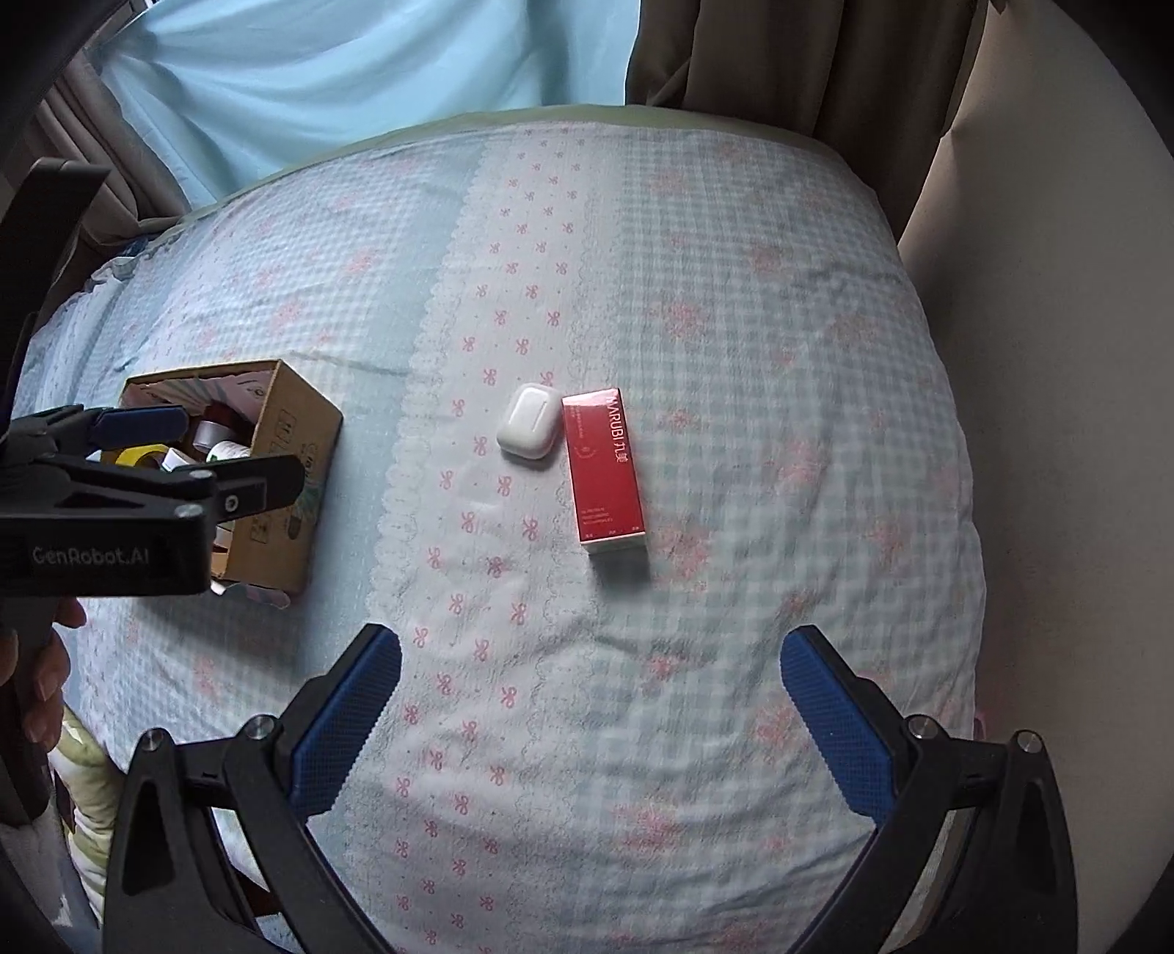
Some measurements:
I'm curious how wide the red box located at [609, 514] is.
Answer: Roughly 4.1 cm.
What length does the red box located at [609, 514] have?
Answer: I'd guess 10.7 cm.
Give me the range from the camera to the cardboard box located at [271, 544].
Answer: 27.7 cm, roughly.
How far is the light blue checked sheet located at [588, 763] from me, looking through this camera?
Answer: Maybe 26.9 cm.
